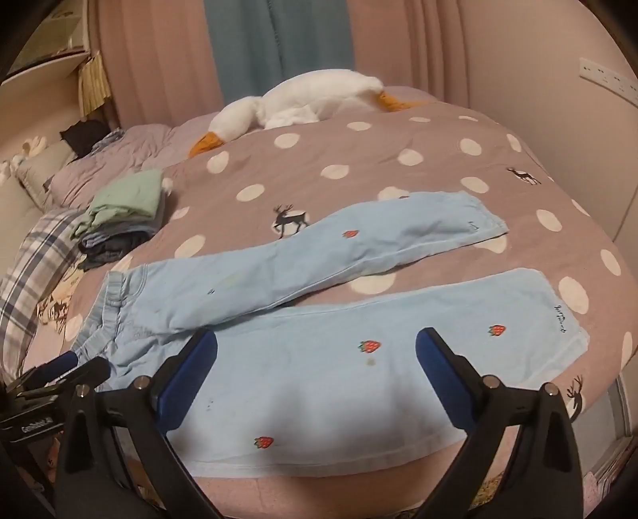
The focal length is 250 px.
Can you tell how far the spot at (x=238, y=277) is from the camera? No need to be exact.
Approximately 268 mm.

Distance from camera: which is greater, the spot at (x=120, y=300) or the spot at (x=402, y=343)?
The spot at (x=120, y=300).

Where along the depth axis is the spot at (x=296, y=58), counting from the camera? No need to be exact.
Approximately 1006 mm.

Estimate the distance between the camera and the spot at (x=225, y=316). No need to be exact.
Approximately 249 mm.

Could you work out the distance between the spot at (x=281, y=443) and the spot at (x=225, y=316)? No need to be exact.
Approximately 145 mm.

